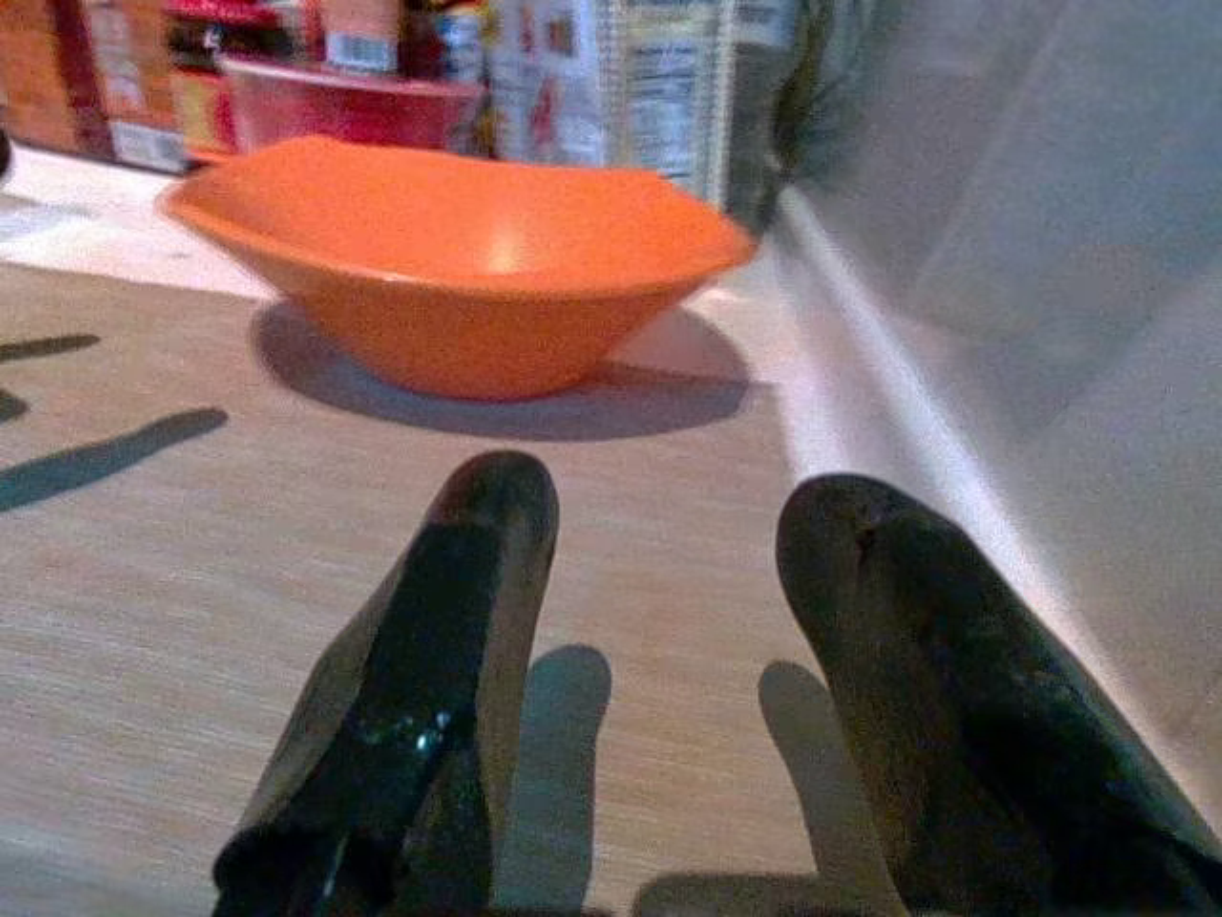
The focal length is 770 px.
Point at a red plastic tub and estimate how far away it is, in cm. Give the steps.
Position in the image: (298, 100)
Opposite edges: (233, 103), (472, 128)
Size in the image = √((472 − 233)² + (128 − 103)²) = 240 px
True size ≈ 11.3 cm
Depth = focal length × true size / size in the image = 770 × 11.3 / 240 = 36.3 cm
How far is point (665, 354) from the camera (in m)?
0.303
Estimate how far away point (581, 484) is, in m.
0.210
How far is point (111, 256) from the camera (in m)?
0.339
